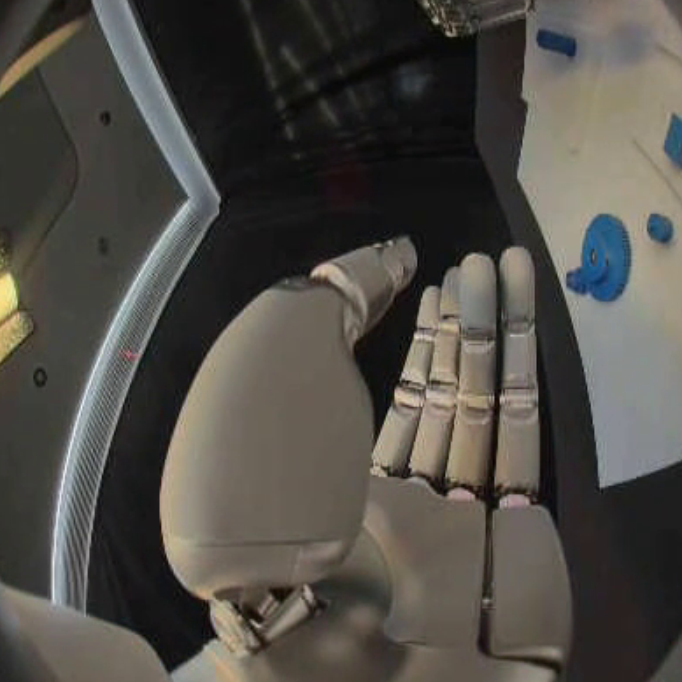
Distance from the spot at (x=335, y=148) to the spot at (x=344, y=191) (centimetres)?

21.6

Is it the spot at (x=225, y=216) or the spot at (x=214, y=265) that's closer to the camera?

spot at (x=214, y=265)

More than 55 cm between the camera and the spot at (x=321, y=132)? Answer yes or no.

yes

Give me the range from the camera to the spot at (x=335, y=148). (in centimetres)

107.4

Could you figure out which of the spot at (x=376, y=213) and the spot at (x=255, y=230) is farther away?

spot at (x=255, y=230)

